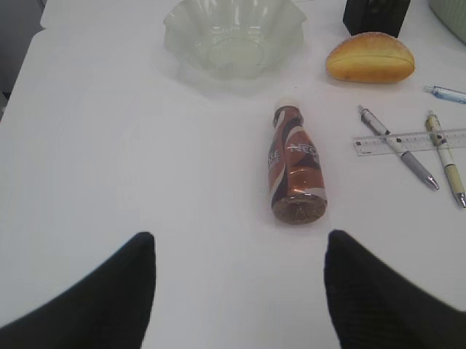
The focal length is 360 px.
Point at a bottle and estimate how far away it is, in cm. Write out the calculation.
Pixel: (295, 174)
Opposite edges: (268, 163), (318, 157)
Size in the image = sqrt((318 - 268)^2 + (163 - 157)^2) = 50 px
Real size ≈ 5.4 cm
Distance = focal length * real size / size in the image = 360 * 5.4 / 50 = 38.9 cm
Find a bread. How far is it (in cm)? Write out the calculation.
Pixel: (369, 57)
Opposite edges: (370, 32), (370, 82)
Size in the image = 82 - 32 = 50 px
Real size ≈ 6.7 cm
Distance = focal length * real size / size in the image = 360 * 6.7 / 50 = 48.2 cm
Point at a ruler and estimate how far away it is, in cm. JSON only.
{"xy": [416, 141], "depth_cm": 44.7}
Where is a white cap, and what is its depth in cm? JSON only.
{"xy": [287, 99], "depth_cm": 46.0}
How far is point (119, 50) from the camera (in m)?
0.605
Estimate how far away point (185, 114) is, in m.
0.502
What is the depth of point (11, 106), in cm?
52.7
